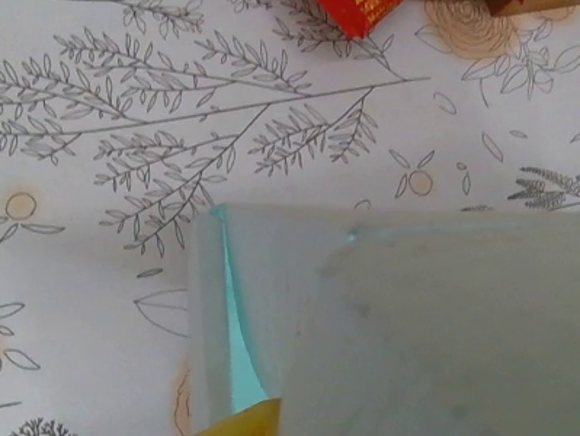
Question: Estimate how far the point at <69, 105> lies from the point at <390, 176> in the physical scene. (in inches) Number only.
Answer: 4.3

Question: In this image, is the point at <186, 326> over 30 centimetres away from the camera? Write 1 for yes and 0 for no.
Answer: 0

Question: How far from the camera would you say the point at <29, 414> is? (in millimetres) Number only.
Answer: 157

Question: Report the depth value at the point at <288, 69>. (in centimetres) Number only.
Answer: 20.0

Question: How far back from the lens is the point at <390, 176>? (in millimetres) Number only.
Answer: 202

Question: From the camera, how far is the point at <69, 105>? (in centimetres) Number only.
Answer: 17.7

